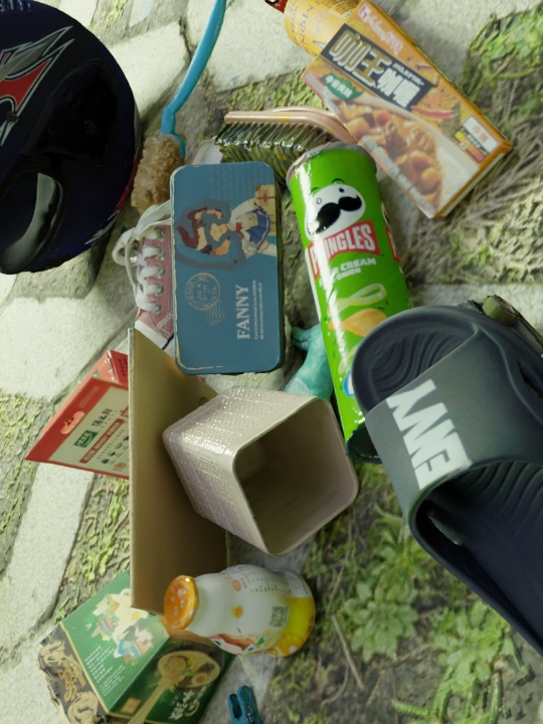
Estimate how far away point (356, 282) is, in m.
0.630
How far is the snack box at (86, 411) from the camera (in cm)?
80.8
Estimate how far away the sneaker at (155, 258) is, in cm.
84.9
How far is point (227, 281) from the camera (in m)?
0.716
